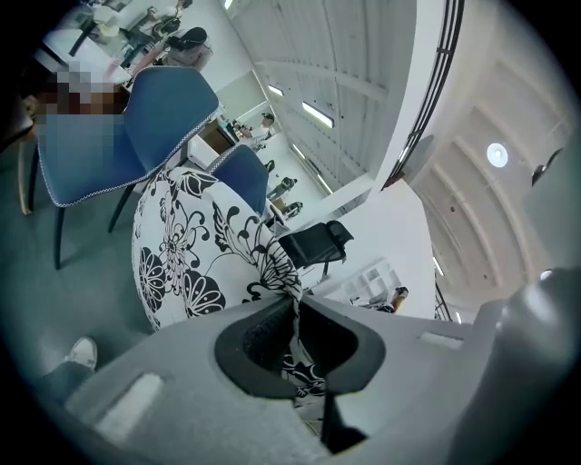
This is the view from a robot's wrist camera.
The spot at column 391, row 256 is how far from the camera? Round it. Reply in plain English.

From the viewpoint of this photo, the spot at column 391, row 256 is 2.5 meters away.

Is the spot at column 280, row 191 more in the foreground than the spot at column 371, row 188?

no

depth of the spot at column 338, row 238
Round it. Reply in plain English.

Measured from the camera, the spot at column 338, row 238 is 1.2 meters away.

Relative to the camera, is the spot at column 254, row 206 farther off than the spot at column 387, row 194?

no

